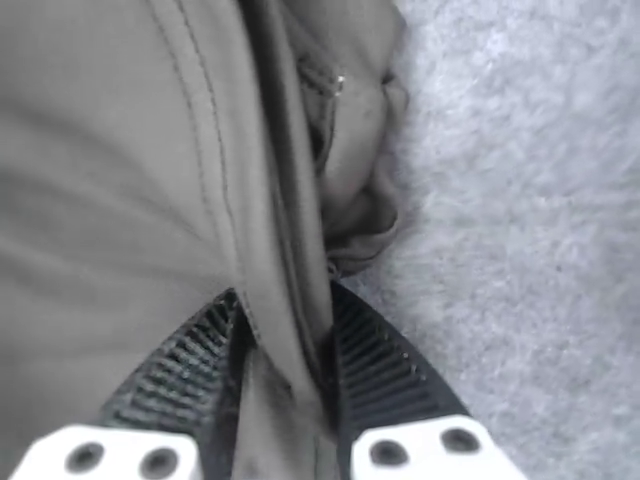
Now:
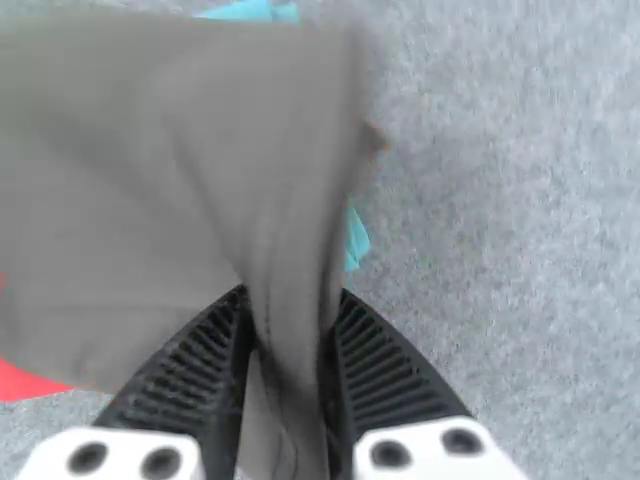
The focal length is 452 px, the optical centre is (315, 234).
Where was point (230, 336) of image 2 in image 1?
on the gripper
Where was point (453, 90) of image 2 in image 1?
out of view
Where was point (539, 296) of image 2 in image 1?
out of view
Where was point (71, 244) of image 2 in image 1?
out of view
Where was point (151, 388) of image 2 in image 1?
on the gripper
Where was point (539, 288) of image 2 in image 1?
out of view
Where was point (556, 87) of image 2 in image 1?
out of view
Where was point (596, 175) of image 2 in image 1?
out of view
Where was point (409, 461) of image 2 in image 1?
on the gripper
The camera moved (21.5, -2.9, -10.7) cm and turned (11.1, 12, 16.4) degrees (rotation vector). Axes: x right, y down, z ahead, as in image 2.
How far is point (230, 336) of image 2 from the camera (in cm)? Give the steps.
Match in image 1: it moves with the camera, so can't triangulate
Depth ≈ 9.0 cm
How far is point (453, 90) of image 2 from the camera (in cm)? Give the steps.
Match in image 1: out of view, so can't triangulate
Depth ≈ 25.1 cm
